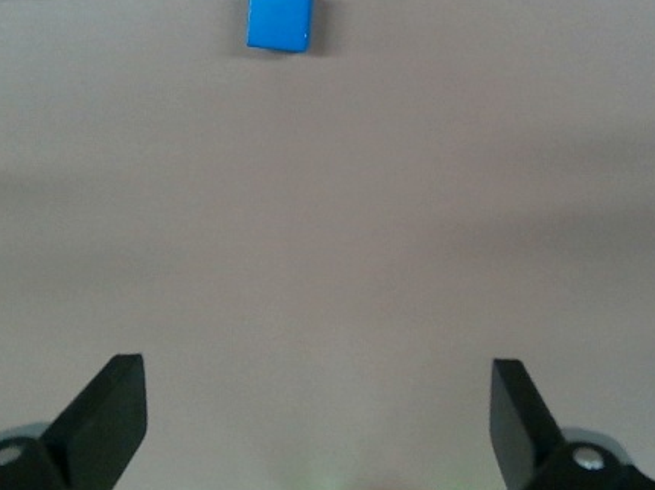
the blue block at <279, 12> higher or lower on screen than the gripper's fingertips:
higher
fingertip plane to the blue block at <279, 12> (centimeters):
33.9
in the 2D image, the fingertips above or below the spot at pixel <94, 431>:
above
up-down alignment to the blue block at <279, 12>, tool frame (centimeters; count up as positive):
+14.2
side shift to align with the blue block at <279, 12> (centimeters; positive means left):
+5.5
